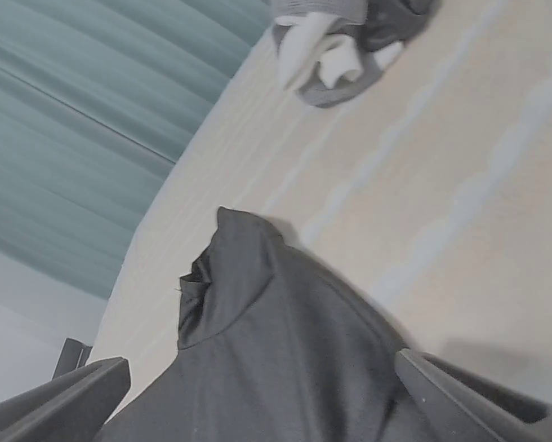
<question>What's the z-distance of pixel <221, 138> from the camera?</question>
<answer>Approx. 668 millimetres</answer>
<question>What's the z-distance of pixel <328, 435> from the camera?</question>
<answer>Approx. 115 millimetres</answer>
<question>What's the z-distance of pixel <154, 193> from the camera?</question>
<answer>Approx. 1766 millimetres</answer>
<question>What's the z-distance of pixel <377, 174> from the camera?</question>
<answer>Approx. 180 millimetres</answer>
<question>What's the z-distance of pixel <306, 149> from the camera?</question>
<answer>Approx. 271 millimetres</answer>
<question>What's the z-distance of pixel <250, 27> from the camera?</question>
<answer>Approx. 1256 millimetres</answer>
